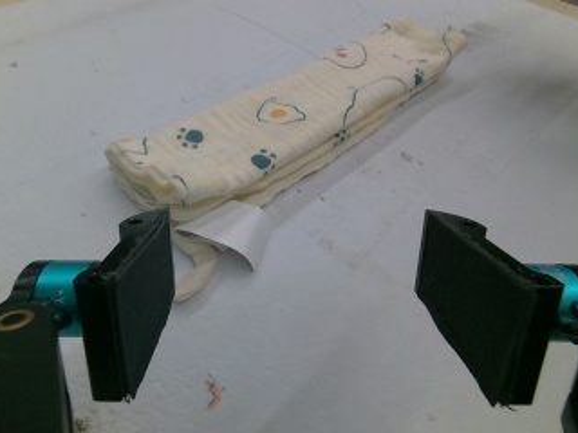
Report the depth value at the white label at (235, 233). Use inches.
Roughly 7.4 inches.
When you look at this photo, can you tell me which of the two, the surface at (33, 215) or the surface at (127, 82), is positioned farther away from the camera that took it?
The surface at (127, 82) is the more distant one.
Work out how far the surface at (356, 385) is from the camera's viewpoint. Use inches.
Looks like 6.5 inches.
Say whether the surface at (132, 179) sits closer to the lens than the surface at (344, 213) does.
Yep.
